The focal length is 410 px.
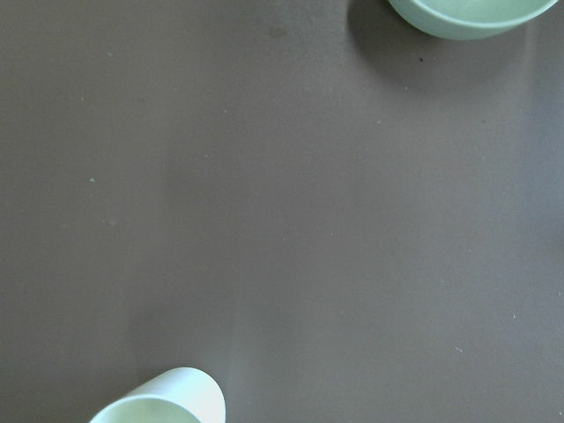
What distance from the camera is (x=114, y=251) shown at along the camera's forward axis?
295mm

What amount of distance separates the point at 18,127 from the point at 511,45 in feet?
1.23

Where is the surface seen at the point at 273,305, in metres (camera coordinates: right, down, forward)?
(-0.007, 0.068, 0.293)

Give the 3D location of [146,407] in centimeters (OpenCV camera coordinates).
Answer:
(-9.3, 13.5, 27.8)

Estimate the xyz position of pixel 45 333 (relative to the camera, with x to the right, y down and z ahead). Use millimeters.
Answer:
(-170, 88, 291)

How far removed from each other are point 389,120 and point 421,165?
41mm

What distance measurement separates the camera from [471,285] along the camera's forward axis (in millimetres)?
295

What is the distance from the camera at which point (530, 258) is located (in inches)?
11.67

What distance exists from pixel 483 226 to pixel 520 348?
9.1cm

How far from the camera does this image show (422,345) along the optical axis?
11.49 inches

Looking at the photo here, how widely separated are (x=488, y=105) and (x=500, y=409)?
0.725 feet

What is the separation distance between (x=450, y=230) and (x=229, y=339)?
0.586 ft

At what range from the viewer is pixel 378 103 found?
0.30 meters

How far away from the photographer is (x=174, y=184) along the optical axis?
0.980 feet

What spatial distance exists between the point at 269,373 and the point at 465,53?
0.911ft

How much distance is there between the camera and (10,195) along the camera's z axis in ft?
0.98

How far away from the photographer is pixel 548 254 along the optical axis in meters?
0.30

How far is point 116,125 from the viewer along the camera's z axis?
0.989 ft
